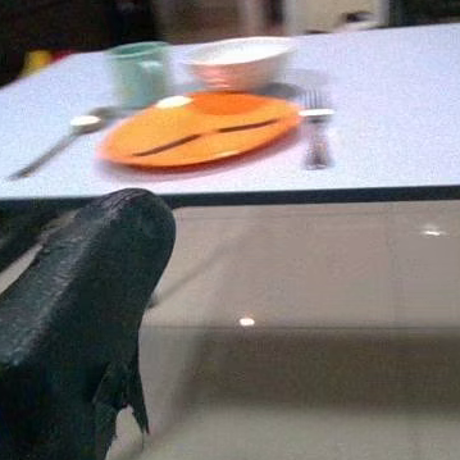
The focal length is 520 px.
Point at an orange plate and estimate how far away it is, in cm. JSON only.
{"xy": [155, 126], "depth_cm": 60.4}
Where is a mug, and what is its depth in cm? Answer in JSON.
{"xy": [139, 62], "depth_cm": 68.5}
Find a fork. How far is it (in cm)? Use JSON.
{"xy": [318, 112], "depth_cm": 61.5}
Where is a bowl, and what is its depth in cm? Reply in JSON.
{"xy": [238, 64], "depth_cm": 63.4}
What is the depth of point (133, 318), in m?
0.08
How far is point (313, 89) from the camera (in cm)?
70.4
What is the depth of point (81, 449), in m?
0.07
